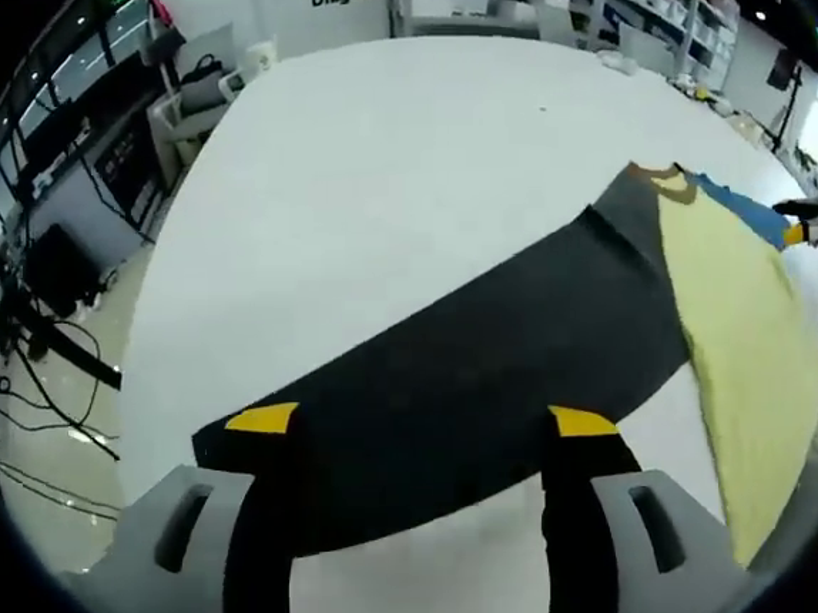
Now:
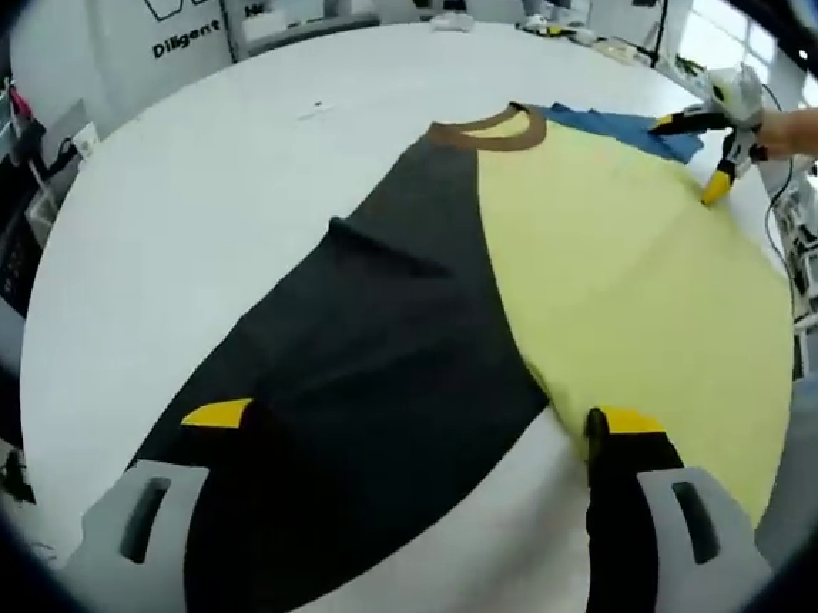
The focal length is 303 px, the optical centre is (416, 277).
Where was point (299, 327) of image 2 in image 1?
[567, 267]
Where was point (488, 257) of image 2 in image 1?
[666, 265]
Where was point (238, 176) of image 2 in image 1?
[488, 145]
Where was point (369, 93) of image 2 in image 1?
[575, 117]
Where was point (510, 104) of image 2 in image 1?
[674, 164]
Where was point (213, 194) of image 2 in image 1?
[467, 150]
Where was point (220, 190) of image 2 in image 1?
[473, 149]
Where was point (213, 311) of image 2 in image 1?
[492, 236]
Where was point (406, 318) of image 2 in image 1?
[627, 283]
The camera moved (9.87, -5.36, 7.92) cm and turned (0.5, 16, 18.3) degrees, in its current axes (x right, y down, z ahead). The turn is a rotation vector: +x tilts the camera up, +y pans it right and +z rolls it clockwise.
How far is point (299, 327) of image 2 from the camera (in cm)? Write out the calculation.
Match in image 1: (567, 267)
Lens distortion: too large to triangulate
Depth by eye ~ 13.8 cm
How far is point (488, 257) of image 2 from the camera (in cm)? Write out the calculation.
Match in image 1: (666, 265)
Lens distortion: too large to triangulate
Depth by eye ~ 16.1 cm
